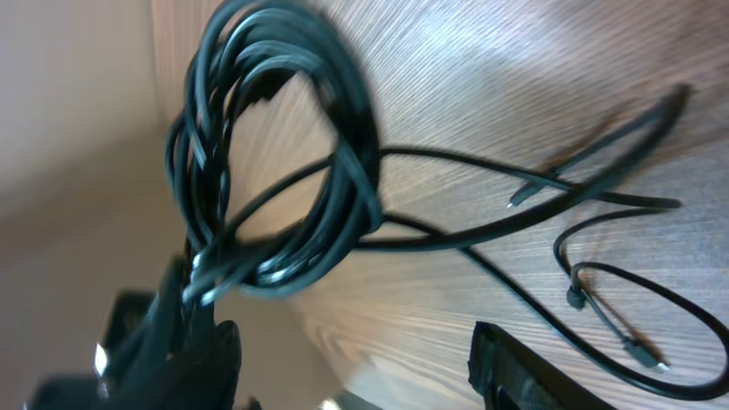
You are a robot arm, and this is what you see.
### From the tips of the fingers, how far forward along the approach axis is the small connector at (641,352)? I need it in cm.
About 9 cm.

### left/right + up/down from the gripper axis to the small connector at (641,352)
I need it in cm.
17 cm to the right / 10 cm down.

